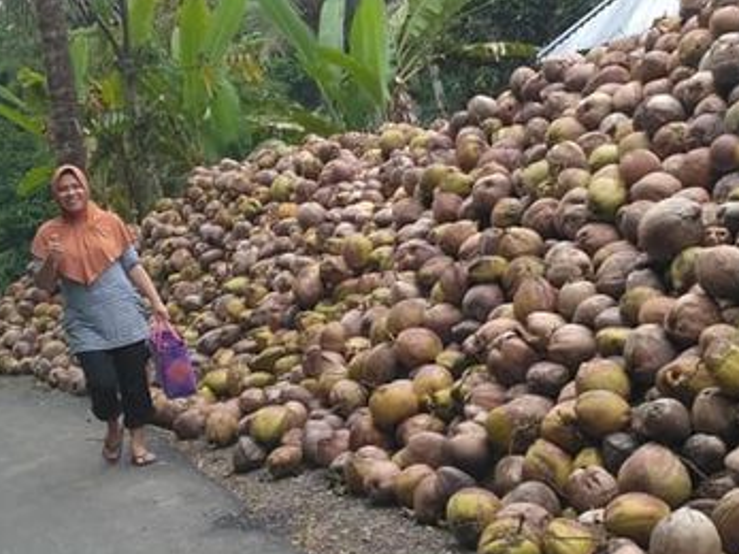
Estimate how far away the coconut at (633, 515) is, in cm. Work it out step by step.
Edge pixels: (649, 494), (616, 537)
Real size ≈ 15.5 cm
Size in pixels = sqrt((649 - 616)^2 + (537 - 494)^2) = 54 px
Focal length ≈ 1180 px
Depth = focal length * real size / size in pixels = 1180 * 15.5 / 54 = 338.7 cm
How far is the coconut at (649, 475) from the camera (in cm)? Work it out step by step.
Edge pixels: (615, 478), (691, 478)
Real size ≈ 22.4 cm
Size in pixels = 691 - 615 = 76 px
Depth = focal length * real size / size in pixels = 1180 * 22.4 / 76 = 347.8 cm
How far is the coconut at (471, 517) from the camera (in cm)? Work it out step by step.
Edge pixels: (491, 491), (458, 543)
Real size ≈ 20.3 cm
Size in pixels = sqrt((491 - 458)^2 + (543 - 491)^2) = 62 px
Depth = focal length * real size / size in pixels = 1180 * 20.3 / 62 = 386.4 cm
